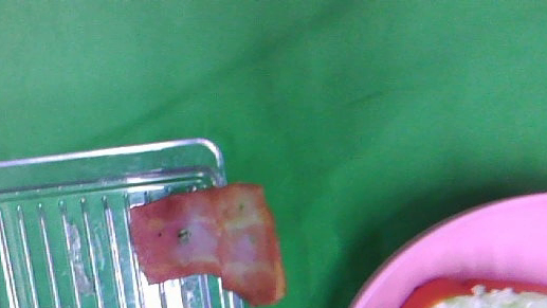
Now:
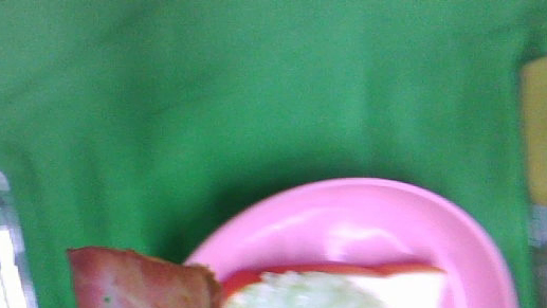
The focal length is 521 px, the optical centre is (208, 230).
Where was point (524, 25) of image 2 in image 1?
out of view
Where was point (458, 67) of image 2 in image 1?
out of view
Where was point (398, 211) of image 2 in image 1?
out of view
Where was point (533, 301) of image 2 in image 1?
out of view
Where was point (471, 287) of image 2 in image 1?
out of view
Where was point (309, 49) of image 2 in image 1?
out of view
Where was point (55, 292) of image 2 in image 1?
hidden
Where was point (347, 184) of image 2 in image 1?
out of view
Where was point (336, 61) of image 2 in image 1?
out of view
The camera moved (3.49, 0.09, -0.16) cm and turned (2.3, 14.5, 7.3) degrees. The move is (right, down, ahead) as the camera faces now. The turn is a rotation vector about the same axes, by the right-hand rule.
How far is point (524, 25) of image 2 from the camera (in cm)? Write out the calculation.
In image 1: out of view, so can't triangulate
Depth by eye ≈ 31.9 cm
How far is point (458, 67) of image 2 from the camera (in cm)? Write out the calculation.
In image 1: out of view, so can't triangulate
Depth by eye ≈ 31.1 cm
